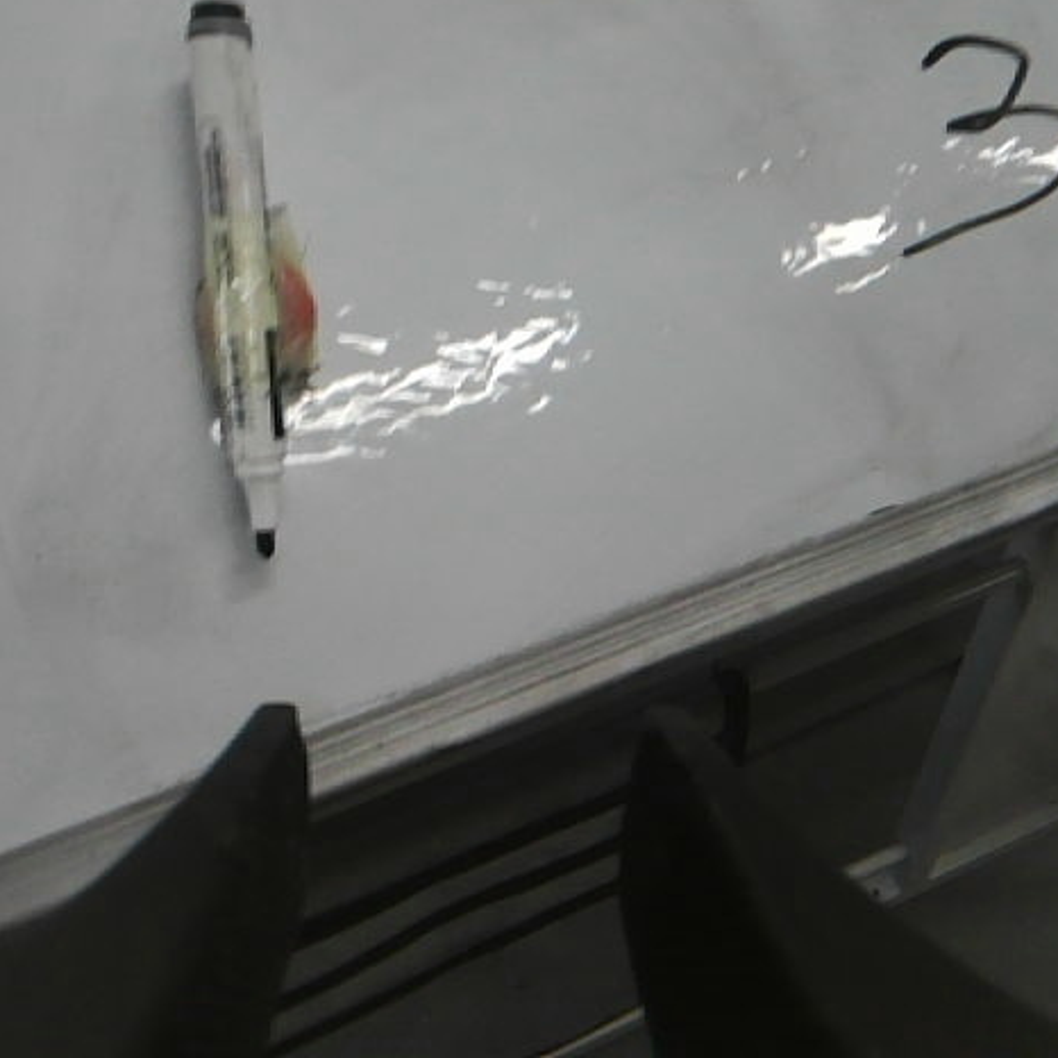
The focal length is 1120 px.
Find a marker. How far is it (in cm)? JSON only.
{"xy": [223, 82], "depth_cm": 27.6}
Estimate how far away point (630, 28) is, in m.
0.318
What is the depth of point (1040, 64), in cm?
35.2
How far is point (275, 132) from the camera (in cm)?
29.5
